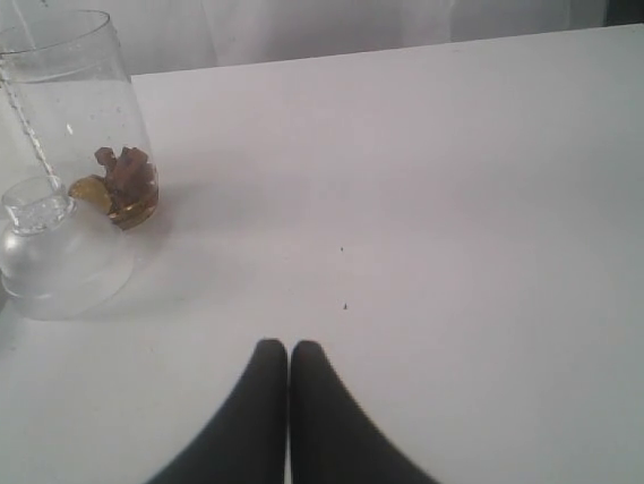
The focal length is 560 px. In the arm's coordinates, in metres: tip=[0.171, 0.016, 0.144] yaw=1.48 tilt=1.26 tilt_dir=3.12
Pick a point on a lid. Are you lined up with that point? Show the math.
Lid: pixel (60, 255)
Spot straight below the gripper: below the picture
Error right in the picture ≈ -0.169 m
Error up in the picture ≈ 0.217 m
Picture right, in the arm's axes = (cos(yaw), sin(yaw)) = (cos(1.48), sin(1.48)) = (0.091, 0.996)
Picture up, in the arm's axes = (-sin(yaw), cos(yaw)) = (-0.996, 0.091)
Move = error right · picture right + error up · picture up = -0.169 · (0.091, 0.996) + 0.217 · (-0.996, 0.091) = (-0.232, -0.149) m
Goal = tip + move = (0.171, 0.016) + (-0.232, -0.149) = (-0.061, -0.133) m
Length of the move = √((-0.232)² + (-0.149)²) = 0.276 m
Lined up (within 0.02 m)? 0.276 ≥ 0.02, so no
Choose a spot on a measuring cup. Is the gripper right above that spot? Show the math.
Measuring cup: pixel (67, 102)
Spot straight below the gripper: below the picture
Error right in the picture ≈ -0.157 m
Error up in the picture ≈ 0.293 m
Picture right, in the arm's axes = (cos(yaw), sin(yaw)) = (cos(1.48), sin(1.48)) = (0.091, 0.996)
Picture up, in the arm's axes = (-sin(yaw), cos(yaw)) = (-0.996, 0.091)
Move = error right · picture right + error up · picture up = -0.157 · (0.091, 0.996) + 0.293 · (-0.996, 0.091) = (-0.306, -0.130) m
Goal = tip + move = (0.171, 0.016) + (-0.306, -0.130) = (-0.135, -0.114) m
Length of the move = √((-0.306)² + (-0.130)²) = 0.332 m
Lined up (within 0.02 m)? 0.332 ≥ 0.02, so no
